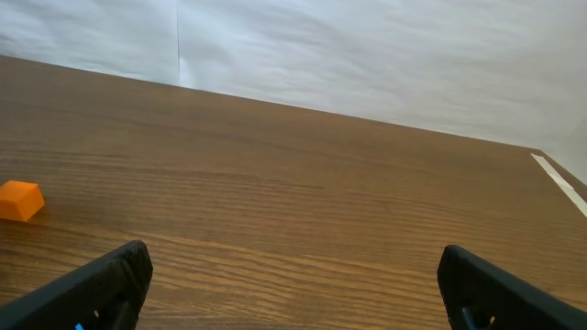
end effector to the orange cube axial (inches)	5
sideways offset of the orange cube from fingertips (inches; count right as positive)	-10
